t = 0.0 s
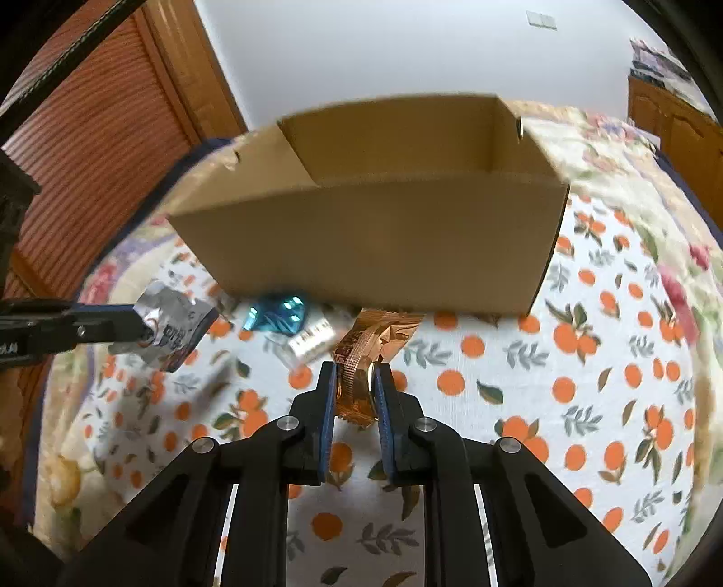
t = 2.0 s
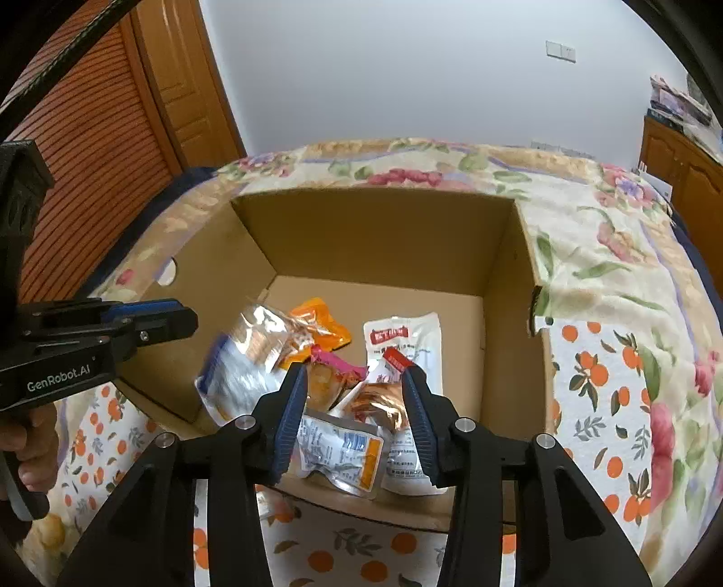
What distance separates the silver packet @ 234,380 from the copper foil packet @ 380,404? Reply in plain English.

roughly 117 mm

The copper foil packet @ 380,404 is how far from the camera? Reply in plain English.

It's roughly 189 mm from the lens.

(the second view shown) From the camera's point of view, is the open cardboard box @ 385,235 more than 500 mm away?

no

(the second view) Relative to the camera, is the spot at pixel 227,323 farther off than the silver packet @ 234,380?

yes

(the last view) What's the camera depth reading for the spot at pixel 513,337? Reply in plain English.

I'd say 164 mm.

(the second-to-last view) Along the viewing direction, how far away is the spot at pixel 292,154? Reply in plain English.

The camera is 366 mm from the spot at pixel 292,154.

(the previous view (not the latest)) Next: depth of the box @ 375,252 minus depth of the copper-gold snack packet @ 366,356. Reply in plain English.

I'd say 64 mm.

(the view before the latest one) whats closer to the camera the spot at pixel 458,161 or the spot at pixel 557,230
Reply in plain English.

That would be the spot at pixel 557,230.

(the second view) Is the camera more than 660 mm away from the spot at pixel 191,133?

yes

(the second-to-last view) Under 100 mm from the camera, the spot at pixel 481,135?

no

